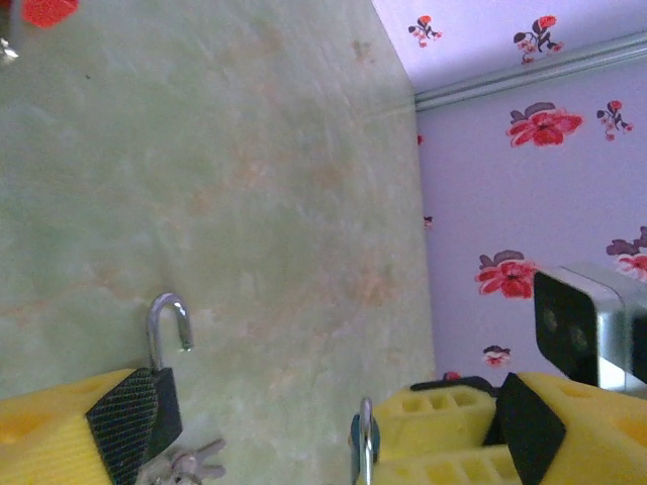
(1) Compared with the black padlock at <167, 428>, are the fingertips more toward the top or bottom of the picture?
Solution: top
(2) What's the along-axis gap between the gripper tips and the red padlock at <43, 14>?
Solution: 3.3 in
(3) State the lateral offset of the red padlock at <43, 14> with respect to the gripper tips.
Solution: 3.9 in to the left
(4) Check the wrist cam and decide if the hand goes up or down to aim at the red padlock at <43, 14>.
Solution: up
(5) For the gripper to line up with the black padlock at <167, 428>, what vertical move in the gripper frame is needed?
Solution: 2.7 in down
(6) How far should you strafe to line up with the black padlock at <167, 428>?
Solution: 2.5 in to the left
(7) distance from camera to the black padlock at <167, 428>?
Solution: 6.2 in
